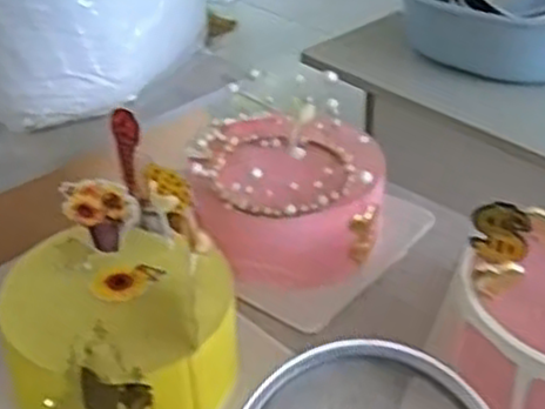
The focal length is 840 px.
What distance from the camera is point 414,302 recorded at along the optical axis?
0.744 m

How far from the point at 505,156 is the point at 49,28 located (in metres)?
0.724

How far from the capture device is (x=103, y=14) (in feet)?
3.167

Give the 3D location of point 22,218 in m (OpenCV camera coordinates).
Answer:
(-0.296, 0.017, 0.973)

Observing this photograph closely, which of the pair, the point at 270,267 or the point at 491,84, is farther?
the point at 491,84

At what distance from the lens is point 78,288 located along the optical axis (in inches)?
25.68

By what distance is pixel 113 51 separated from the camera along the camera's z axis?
3.231 ft

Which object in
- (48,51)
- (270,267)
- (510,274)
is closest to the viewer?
(510,274)

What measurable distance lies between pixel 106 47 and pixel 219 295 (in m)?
0.458

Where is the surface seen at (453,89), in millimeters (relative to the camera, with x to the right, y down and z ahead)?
(269, -175, 1304)

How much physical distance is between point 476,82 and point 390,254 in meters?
0.583

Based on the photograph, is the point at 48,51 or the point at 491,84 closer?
the point at 48,51

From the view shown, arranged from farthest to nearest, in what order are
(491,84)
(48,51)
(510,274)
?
1. (491,84)
2. (48,51)
3. (510,274)

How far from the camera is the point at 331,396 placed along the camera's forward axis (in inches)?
19.69

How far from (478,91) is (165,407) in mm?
863

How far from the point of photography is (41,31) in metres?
0.945

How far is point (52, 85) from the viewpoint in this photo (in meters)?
0.979

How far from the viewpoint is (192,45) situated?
3.769 feet

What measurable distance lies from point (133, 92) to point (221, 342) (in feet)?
1.613

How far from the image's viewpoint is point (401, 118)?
1323 millimetres

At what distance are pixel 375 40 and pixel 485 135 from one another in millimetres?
220

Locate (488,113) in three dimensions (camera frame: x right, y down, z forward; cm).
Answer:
(31.7, -14.0, 130.6)
